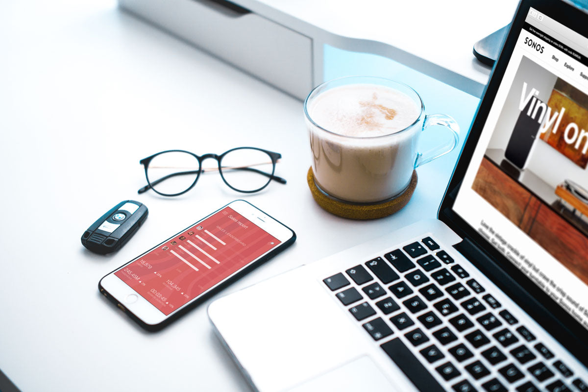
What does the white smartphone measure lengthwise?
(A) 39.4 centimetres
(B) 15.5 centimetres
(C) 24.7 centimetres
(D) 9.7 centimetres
B
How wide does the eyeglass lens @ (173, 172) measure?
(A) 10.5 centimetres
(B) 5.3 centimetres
B
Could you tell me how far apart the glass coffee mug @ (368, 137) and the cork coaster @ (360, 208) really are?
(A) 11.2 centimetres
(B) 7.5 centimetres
B
